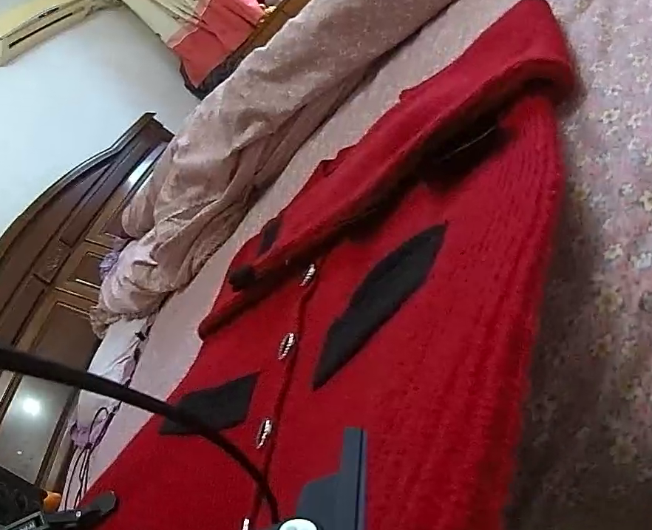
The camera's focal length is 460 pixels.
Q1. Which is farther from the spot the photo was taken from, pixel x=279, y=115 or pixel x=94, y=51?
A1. The more distant is pixel x=94, y=51.

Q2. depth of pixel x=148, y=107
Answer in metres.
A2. 2.41 m, roughly.

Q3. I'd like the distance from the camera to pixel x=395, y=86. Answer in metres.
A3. 0.57 m.

